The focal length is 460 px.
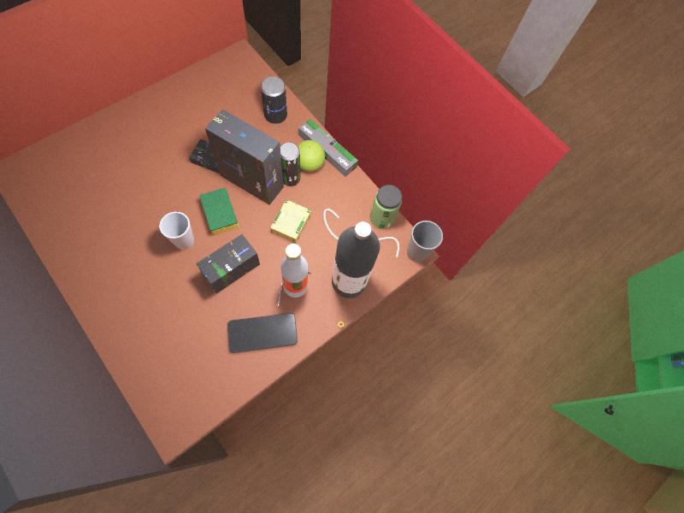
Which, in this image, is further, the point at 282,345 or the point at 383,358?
the point at 383,358

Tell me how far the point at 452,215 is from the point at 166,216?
1.06 meters

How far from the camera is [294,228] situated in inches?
46.07

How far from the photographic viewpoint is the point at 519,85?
2466 mm

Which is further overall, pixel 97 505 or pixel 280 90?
pixel 97 505

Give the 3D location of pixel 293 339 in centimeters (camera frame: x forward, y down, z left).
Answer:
(108.9, 19.7, 11.4)

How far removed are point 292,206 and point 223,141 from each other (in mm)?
240

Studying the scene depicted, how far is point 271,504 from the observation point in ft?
5.55

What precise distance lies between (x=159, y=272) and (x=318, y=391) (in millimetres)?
945

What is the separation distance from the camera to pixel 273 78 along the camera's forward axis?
1227mm

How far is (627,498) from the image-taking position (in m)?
1.79

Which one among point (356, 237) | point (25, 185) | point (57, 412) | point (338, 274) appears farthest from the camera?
point (25, 185)

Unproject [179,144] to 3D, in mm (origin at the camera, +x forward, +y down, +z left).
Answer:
(1272, -308, 447)

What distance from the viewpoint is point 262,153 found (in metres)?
1.04

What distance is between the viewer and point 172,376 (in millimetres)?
1046

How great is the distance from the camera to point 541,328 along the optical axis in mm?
2017

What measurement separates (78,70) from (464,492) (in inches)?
73.60
